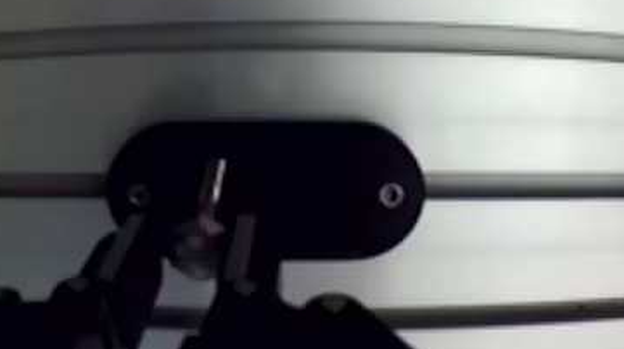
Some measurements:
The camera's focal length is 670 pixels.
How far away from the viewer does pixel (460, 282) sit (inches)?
Approximately 9.1 inches
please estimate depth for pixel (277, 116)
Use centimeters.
Approximately 21.6 centimeters
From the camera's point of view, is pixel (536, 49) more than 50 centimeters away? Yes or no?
No
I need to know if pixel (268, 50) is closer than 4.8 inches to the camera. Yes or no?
No
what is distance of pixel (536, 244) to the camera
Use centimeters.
Approximately 22.9 centimeters
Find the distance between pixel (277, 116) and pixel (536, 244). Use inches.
Approximately 4.1 inches
